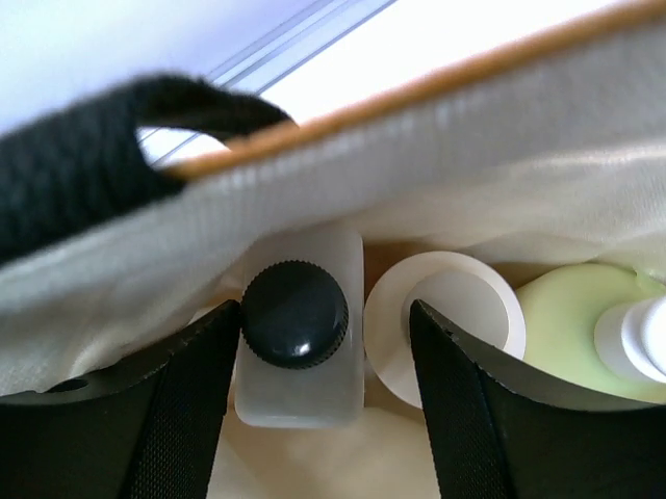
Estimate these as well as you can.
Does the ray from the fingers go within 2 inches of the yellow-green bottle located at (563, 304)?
No.
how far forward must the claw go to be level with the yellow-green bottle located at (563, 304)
Approx. 1.7 centimeters.
